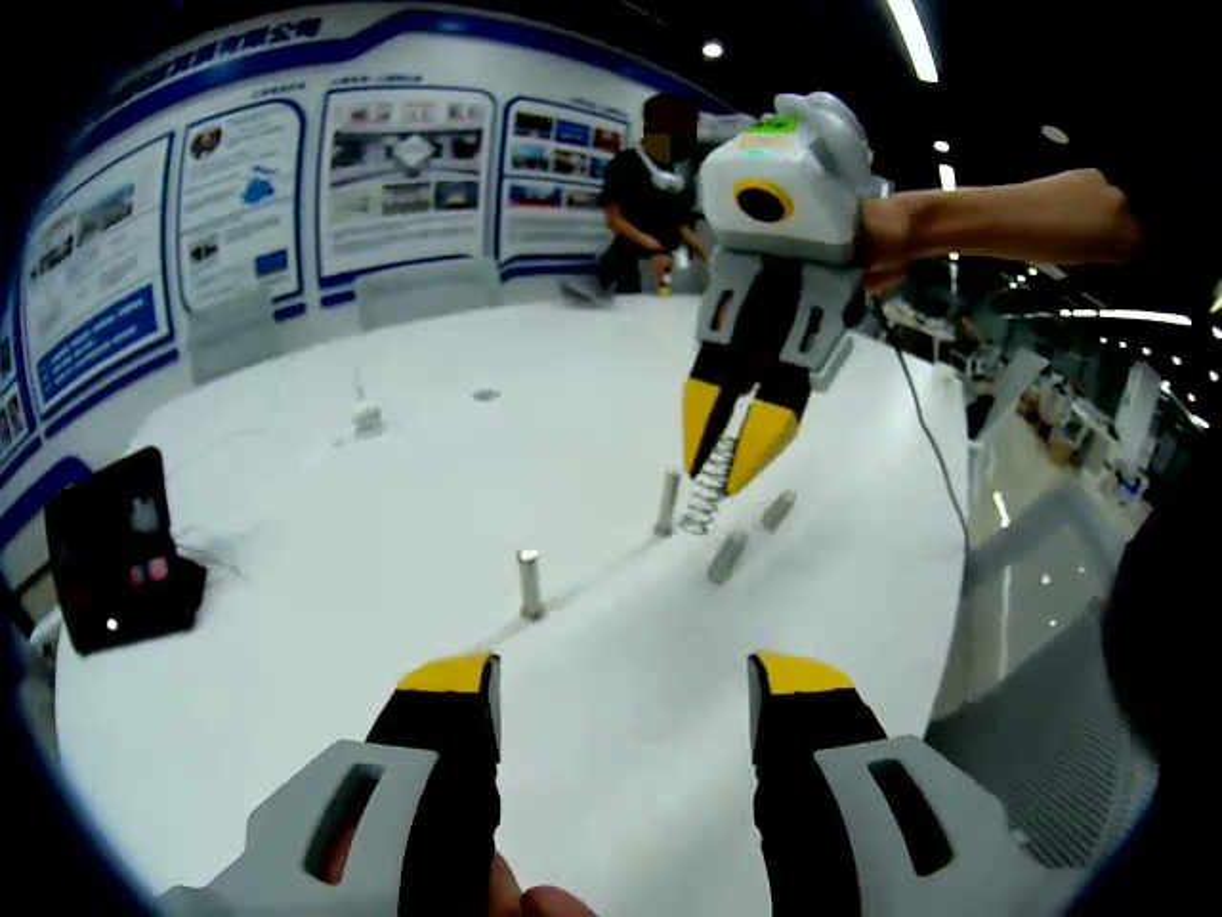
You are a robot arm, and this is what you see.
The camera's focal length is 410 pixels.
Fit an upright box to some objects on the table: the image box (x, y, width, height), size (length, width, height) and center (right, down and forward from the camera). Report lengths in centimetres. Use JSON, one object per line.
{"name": "silver metal cylinder", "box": [517, 548, 29, 73], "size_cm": [1.2, 0.6, 5.8], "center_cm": [-4.9, 8.0, 23.2]}
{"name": "silver metal cylinder", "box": [706, 529, 42, 56], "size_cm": [4.5, 1.6, 1.6], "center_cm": [9.0, 7.6, 29.8]}

